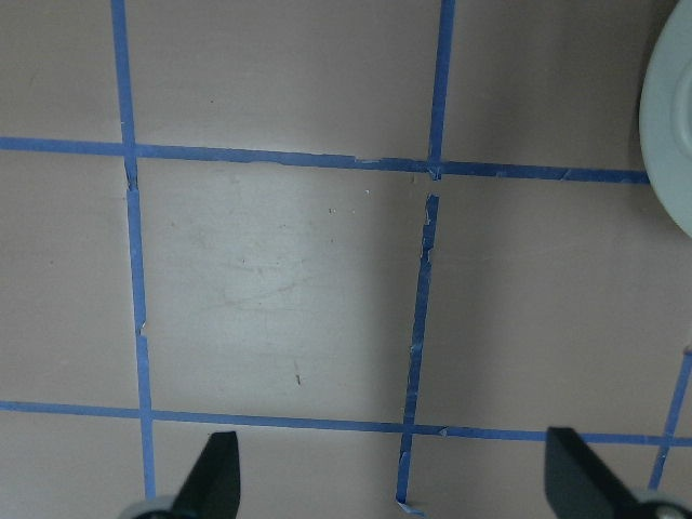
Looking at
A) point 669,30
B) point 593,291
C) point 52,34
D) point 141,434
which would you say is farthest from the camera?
point 141,434

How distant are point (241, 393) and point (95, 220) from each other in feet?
0.630

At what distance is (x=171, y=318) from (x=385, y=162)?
22.4 cm

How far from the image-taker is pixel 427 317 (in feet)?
1.404

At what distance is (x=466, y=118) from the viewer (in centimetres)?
38.1

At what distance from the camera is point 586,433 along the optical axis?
1.508 ft

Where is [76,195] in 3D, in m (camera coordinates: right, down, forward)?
(-0.218, -0.053, 0.400)

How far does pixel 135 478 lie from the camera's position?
479 mm

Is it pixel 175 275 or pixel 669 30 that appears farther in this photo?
pixel 175 275

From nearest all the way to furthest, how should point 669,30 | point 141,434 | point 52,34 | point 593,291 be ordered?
point 669,30
point 52,34
point 593,291
point 141,434

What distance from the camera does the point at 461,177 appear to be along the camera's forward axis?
0.394 m

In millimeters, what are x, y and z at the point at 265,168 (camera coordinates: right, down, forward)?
(-65, -73, 393)

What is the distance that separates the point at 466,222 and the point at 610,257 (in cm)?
12.4

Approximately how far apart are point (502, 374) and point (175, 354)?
0.945 ft

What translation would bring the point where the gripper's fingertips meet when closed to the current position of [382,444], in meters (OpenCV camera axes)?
(0.018, 0.113, 0.304)

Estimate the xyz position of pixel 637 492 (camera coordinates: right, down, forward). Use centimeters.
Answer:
(27.6, 22.1, 47.8)

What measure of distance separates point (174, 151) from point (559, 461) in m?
0.348

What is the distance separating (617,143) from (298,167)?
24.7 cm

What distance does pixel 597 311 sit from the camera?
1.396 feet

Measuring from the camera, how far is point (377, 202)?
0.400 metres

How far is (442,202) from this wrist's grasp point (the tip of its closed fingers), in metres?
0.268

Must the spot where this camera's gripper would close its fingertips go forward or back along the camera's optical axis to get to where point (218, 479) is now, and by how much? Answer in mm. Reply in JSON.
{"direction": "back", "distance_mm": 36}

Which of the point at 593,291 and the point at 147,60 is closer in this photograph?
the point at 147,60

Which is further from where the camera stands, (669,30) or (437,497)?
(437,497)

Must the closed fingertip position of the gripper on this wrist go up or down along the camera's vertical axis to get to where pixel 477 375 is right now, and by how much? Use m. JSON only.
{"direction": "down", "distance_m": 0.044}

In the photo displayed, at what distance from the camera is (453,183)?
0.395 metres

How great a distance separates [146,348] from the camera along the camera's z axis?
438 mm
